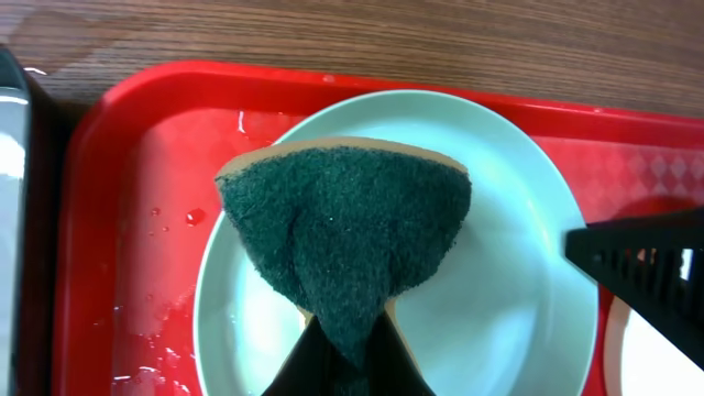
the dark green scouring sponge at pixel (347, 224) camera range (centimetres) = 8
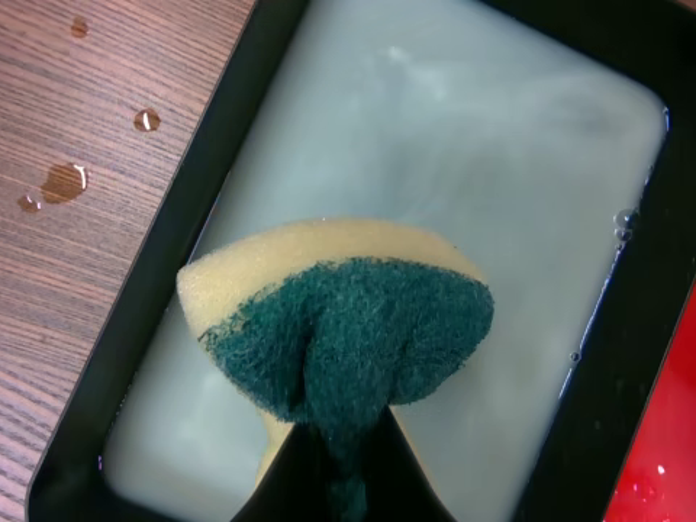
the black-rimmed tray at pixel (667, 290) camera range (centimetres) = 18
